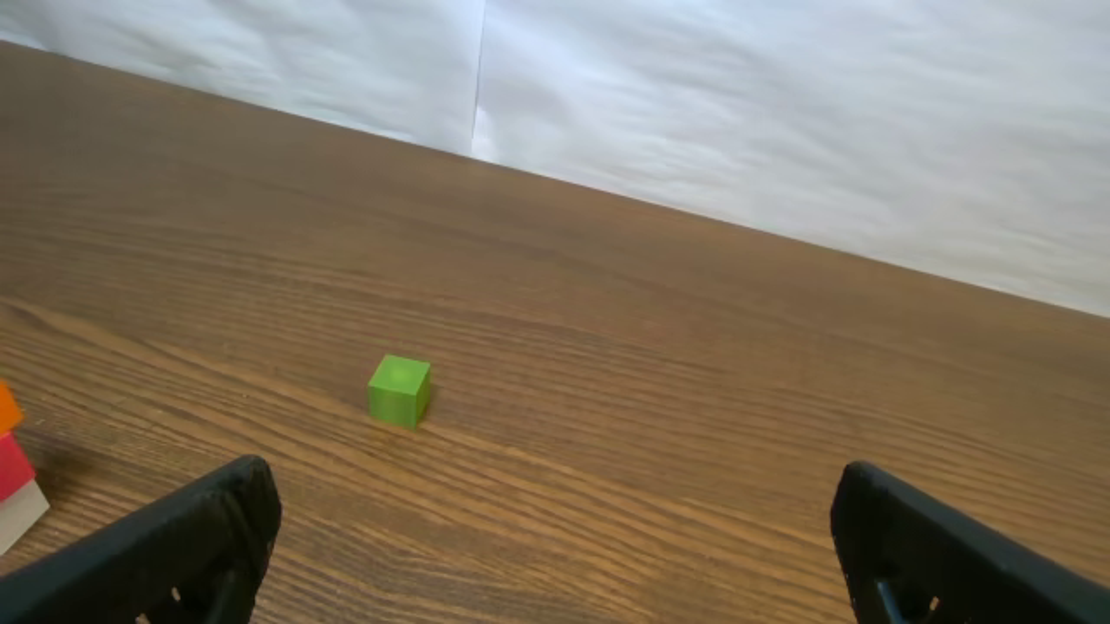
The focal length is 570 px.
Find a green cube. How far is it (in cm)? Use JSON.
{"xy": [403, 375], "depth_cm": 31.5}
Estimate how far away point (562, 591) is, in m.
0.250
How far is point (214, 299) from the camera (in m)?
0.373
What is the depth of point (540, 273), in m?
0.466
